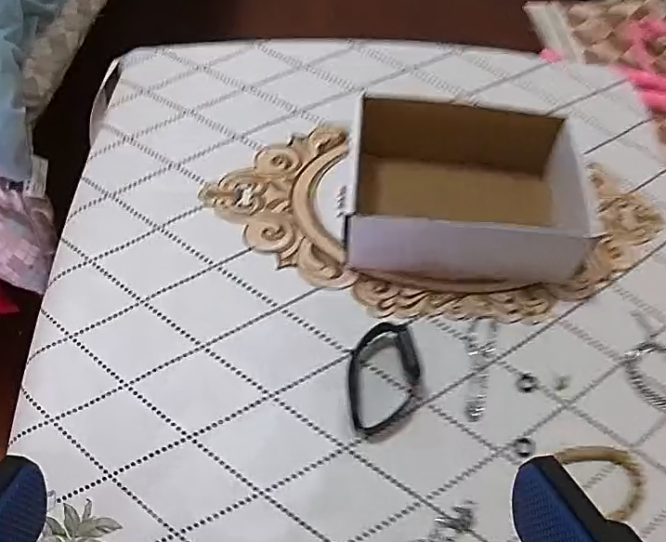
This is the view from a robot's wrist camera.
Along the viewing direction, how far away is the table at 179,407?
Answer: Approximately 381 mm.
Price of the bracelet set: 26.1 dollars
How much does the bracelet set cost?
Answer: 26.1 dollars
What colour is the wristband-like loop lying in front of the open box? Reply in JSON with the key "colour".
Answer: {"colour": "black"}
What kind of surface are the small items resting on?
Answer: They are on a table with a white covering patterned with dark crisscrossing lines.
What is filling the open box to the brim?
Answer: Nothing is filling the box; it looks empty.
